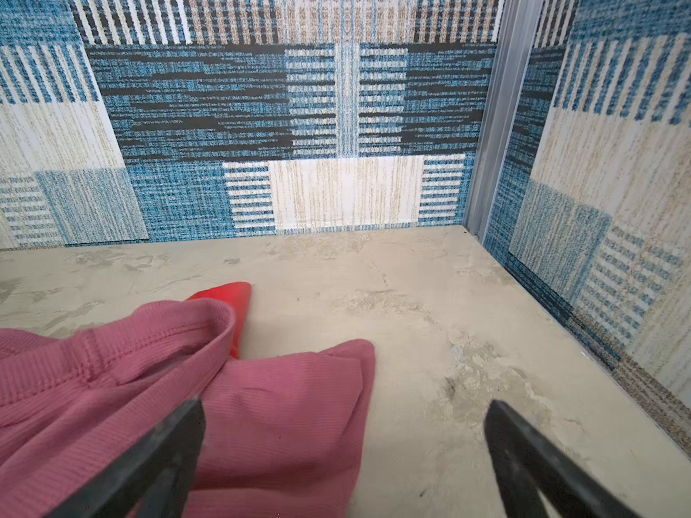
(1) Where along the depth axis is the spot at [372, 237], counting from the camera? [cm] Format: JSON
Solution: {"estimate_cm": 47}
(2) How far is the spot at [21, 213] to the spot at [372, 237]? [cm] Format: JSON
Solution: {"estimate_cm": 55}
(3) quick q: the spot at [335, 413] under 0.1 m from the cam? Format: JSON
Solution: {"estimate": false}
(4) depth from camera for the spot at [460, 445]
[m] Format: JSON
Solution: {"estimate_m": 0.21}
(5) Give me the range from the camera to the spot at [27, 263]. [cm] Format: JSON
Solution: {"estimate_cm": 41}
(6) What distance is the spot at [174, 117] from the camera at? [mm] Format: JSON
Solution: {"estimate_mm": 417}
